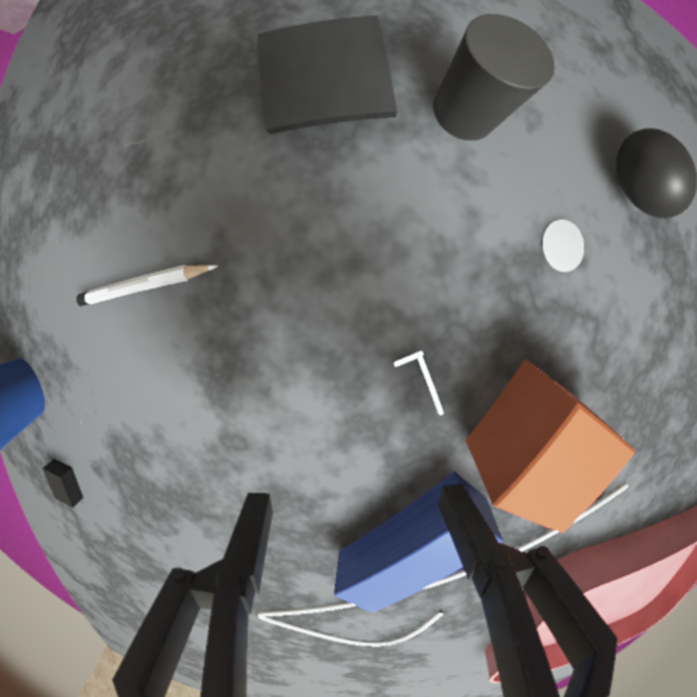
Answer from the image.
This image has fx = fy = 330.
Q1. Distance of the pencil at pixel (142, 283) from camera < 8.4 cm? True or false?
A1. False.

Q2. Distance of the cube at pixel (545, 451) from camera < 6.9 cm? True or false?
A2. False.

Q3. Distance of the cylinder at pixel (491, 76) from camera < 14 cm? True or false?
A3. True.

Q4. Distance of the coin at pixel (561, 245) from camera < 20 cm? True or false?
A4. True.

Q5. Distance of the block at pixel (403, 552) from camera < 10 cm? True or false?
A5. False.

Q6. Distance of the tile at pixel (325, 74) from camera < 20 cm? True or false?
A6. True.

